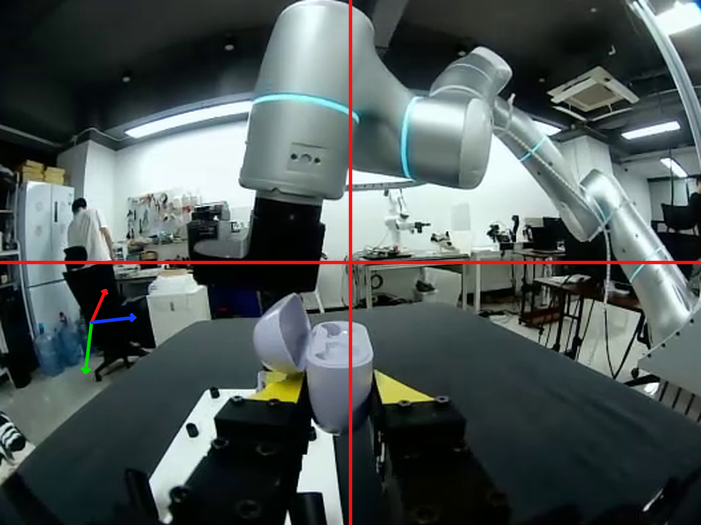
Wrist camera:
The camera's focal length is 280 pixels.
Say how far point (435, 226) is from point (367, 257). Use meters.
1.21
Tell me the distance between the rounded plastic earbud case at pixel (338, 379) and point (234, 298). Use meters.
2.78
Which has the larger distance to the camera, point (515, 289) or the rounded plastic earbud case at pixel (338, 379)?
point (515, 289)
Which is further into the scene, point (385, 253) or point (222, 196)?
point (222, 196)
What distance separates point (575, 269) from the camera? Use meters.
0.86
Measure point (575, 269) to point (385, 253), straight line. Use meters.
1.73
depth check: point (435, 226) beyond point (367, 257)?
yes
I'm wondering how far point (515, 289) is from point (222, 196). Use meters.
3.86
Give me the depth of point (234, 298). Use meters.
2.61
